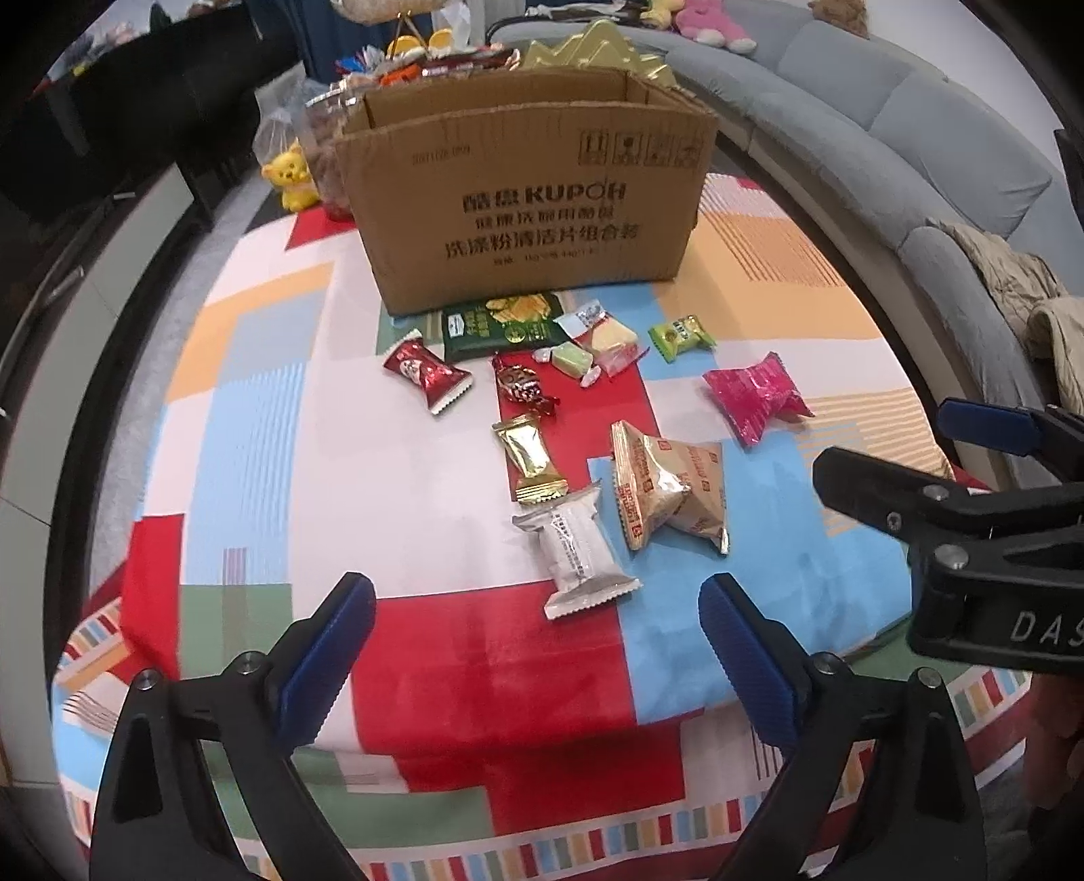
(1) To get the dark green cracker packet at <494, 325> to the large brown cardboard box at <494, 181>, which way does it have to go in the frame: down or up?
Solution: Up
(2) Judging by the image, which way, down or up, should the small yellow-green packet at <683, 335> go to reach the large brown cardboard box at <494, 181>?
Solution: Up
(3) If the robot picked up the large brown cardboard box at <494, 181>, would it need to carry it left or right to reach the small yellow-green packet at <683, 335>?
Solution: Right
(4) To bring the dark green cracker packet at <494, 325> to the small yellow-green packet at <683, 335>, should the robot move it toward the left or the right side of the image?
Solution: Right
